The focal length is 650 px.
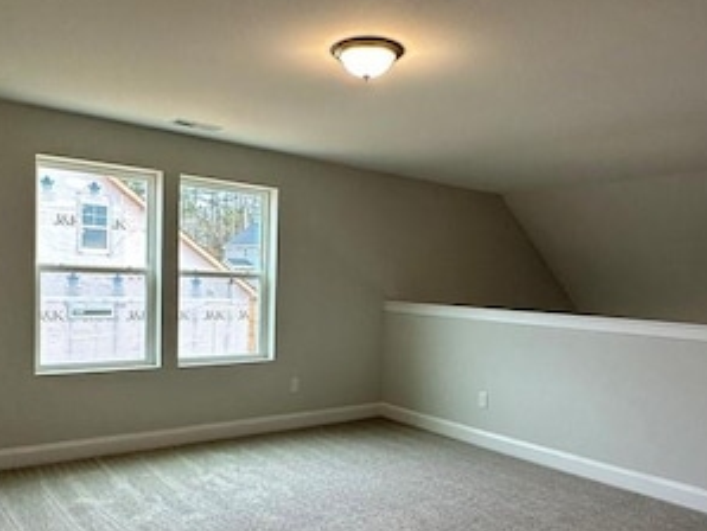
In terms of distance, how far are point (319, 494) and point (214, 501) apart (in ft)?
1.97

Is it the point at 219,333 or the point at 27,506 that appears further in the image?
the point at 219,333

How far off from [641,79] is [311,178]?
9.05ft

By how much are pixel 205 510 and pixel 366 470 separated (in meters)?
1.21

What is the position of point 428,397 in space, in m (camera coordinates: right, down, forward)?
(0.62, 1.13, 5.42)

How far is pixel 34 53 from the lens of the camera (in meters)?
3.07

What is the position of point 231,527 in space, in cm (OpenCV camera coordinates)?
(-62, 132, 313)

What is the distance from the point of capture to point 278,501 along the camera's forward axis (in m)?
3.53

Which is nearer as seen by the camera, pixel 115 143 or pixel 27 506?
pixel 27 506

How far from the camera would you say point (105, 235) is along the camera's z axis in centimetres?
441

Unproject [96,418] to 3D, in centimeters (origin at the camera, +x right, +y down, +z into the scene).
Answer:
(-175, 105, 425)

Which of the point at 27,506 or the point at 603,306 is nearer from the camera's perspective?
the point at 27,506

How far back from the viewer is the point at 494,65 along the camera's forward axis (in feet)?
10.5

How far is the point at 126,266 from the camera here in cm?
447

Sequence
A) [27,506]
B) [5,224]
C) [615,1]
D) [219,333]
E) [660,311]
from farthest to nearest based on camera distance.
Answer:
1. [660,311]
2. [219,333]
3. [5,224]
4. [27,506]
5. [615,1]

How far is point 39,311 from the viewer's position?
13.4 feet

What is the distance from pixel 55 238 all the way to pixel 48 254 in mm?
120

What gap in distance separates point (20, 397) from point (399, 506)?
96.7 inches

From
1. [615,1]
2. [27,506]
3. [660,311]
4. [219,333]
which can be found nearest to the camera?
[615,1]

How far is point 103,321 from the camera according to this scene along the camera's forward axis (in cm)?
438

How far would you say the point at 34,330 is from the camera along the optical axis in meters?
4.03

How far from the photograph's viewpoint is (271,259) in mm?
5212

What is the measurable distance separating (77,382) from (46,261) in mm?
814
